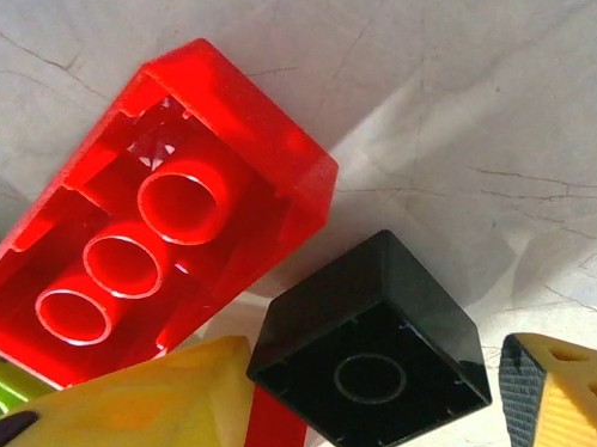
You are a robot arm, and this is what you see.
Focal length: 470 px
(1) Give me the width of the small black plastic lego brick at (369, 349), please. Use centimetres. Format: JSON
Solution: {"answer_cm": 3.7}
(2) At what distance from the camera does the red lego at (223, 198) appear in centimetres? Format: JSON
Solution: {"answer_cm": 6.9}
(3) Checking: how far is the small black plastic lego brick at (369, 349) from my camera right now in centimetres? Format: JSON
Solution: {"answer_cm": 8.0}
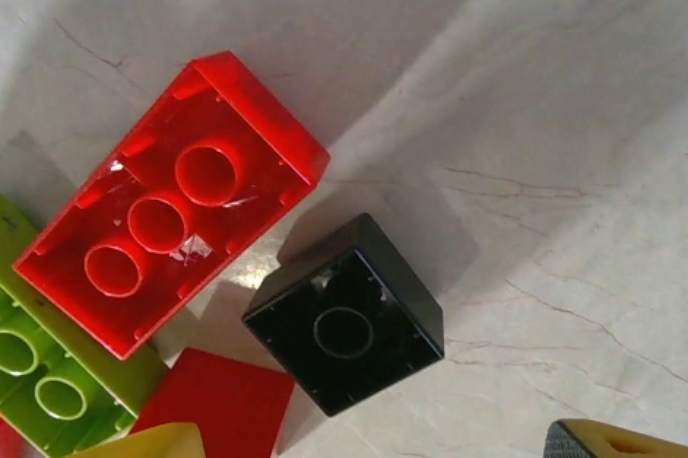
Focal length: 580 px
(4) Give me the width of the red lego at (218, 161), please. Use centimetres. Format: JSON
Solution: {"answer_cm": 3.1}
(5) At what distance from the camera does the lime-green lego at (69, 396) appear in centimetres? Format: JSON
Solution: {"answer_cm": 14.1}
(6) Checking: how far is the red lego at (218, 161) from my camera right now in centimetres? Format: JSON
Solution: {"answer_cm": 11.3}
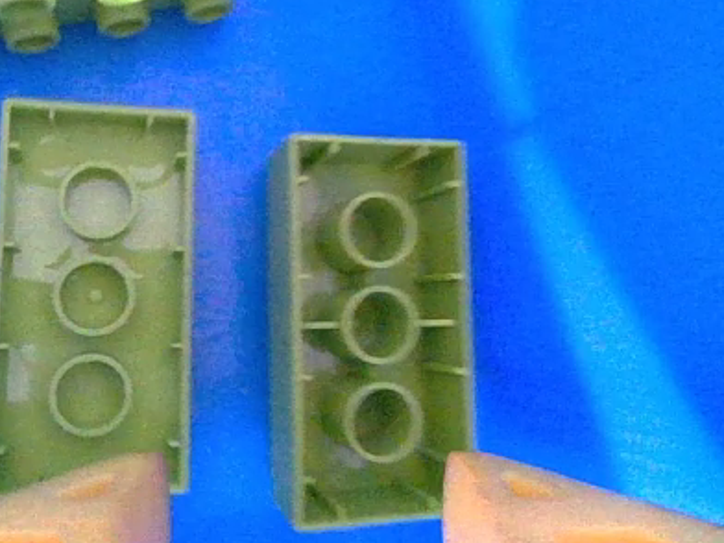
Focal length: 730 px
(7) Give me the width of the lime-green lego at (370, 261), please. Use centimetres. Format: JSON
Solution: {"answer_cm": 3.5}
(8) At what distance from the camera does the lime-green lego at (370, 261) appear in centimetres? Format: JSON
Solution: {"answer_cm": 12.7}
